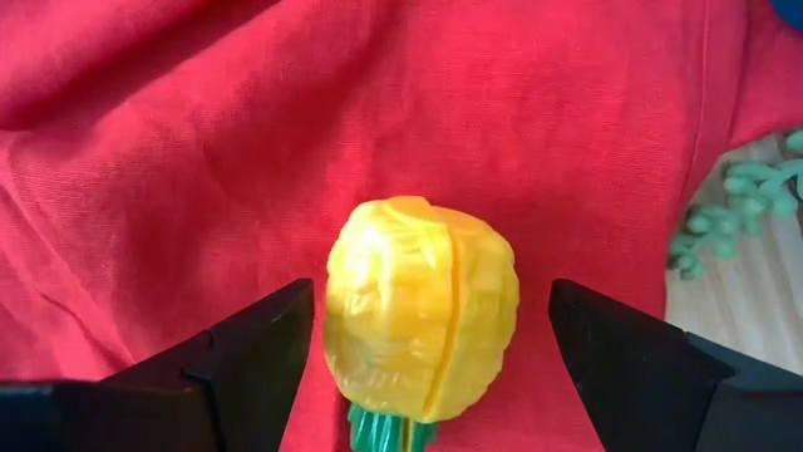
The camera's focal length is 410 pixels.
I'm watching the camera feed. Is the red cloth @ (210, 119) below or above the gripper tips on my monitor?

above

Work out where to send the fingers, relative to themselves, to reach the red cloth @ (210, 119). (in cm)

6 to the left, 5 up, 1 forward

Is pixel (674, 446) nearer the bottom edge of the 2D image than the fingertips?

yes

